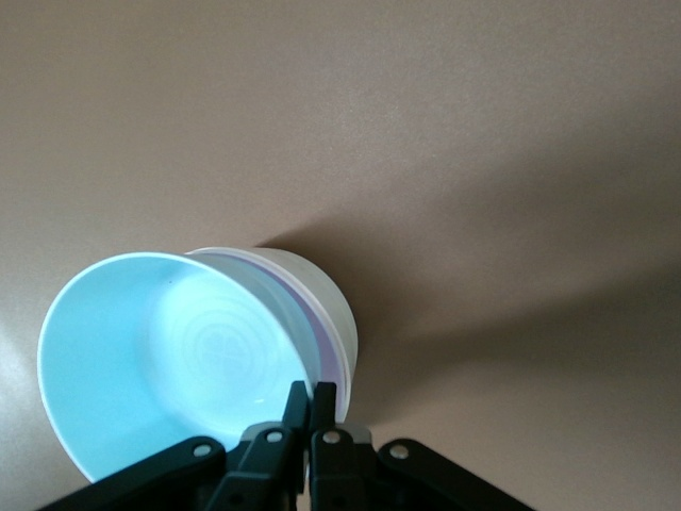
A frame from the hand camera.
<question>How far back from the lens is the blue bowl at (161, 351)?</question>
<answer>0.187 m</answer>
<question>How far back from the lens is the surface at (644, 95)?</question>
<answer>0.157 m</answer>
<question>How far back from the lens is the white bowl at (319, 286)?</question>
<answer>0.199 m</answer>
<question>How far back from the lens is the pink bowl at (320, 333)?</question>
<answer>0.175 m</answer>
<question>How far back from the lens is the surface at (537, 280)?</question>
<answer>0.188 m</answer>
